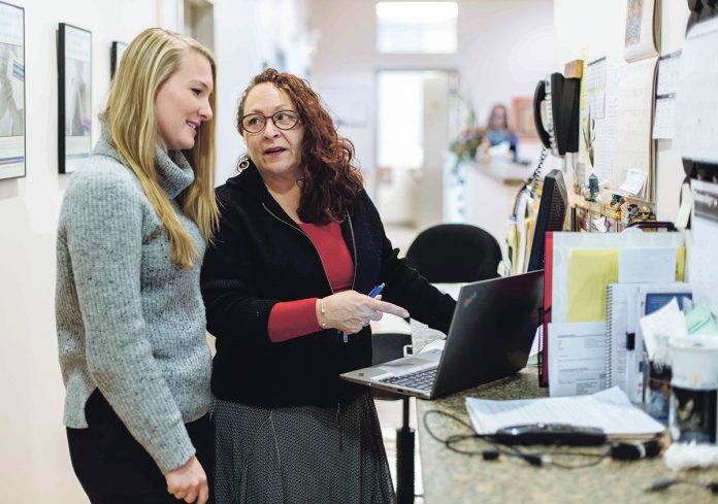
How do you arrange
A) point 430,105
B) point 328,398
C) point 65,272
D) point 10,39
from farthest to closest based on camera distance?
1. point 430,105
2. point 10,39
3. point 328,398
4. point 65,272

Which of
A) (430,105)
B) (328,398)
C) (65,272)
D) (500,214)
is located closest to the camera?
(65,272)

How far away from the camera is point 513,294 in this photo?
1.64 m

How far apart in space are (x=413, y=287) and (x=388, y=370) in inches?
12.8

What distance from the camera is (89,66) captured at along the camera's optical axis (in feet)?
9.27

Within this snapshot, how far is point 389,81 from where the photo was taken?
12109 millimetres

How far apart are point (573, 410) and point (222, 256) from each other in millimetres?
751

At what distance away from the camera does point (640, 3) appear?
6.22 ft

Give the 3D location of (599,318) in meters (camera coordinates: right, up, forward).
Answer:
(0.45, -0.13, 1.58)

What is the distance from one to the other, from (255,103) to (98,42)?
137 cm

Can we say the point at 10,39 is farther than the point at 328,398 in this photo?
Yes

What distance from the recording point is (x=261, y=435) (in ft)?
5.77

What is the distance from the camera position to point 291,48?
8.93 meters

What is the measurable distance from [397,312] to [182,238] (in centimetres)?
49

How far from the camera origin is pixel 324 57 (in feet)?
38.5

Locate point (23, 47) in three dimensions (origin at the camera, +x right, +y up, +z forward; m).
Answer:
(-0.93, 0.57, 2.33)

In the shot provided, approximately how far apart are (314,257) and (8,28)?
1112mm

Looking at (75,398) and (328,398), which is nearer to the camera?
(75,398)

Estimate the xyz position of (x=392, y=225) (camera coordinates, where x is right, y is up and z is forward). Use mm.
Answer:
(462, 370, 11594)

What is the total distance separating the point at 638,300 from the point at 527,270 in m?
0.63

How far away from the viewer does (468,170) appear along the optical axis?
8.09 meters

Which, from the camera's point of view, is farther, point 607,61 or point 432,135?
point 432,135

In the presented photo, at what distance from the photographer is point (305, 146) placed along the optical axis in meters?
1.88
